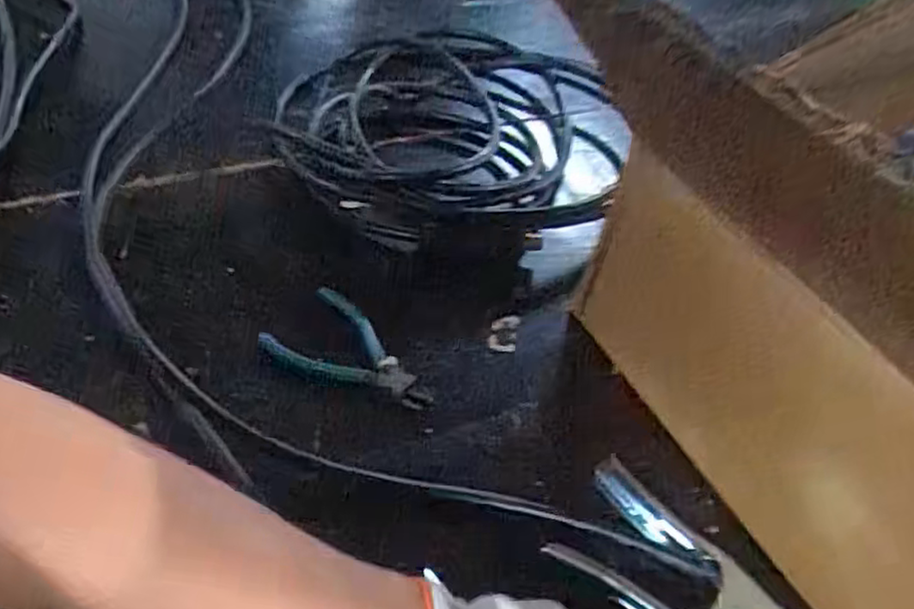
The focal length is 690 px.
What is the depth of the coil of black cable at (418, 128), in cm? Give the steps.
Opposite edges: (270, 121), (611, 107)
True span ≈ 31.0 cm
Span in the image = √((611 − 270)² + (121 − 107)²) = 341 px
Depth = focal length × true span ÷ span in the image = 690 × 31.0 ÷ 341 = 62.7 cm
